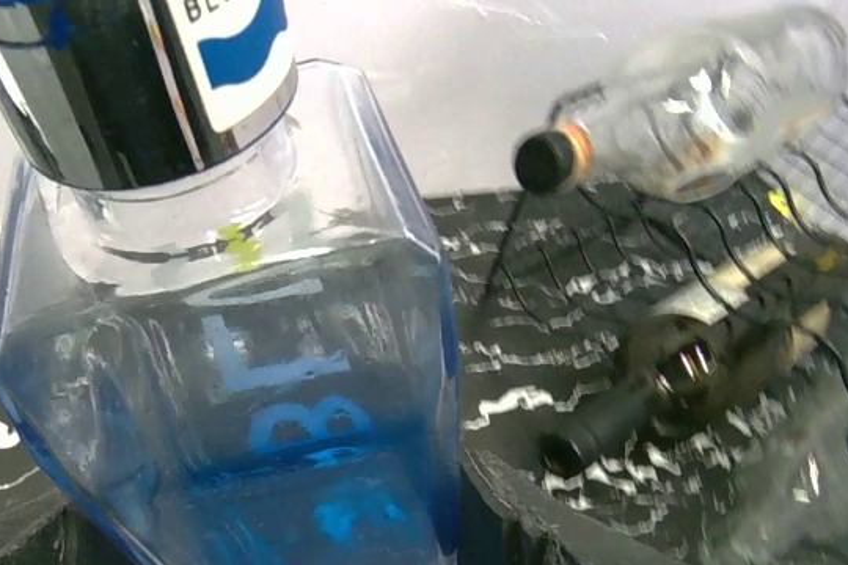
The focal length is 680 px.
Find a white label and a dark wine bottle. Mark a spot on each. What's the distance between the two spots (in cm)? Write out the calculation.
White label: at (234, 85), depth ≈ 6.3 cm
Dark wine bottle: at (720, 336), depth ≈ 38.2 cm
Gap across the image ≈ 22.4 cm
Depth gap = 38.2 - 6.3 = 31.9 cm
Distance = sqrt(gap across the image^2 + depth gap^2) = sqrt(22.4^2 + 31.9^2) = 39.0 cm
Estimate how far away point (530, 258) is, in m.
0.524
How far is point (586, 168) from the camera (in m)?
0.309
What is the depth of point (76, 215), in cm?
8.1
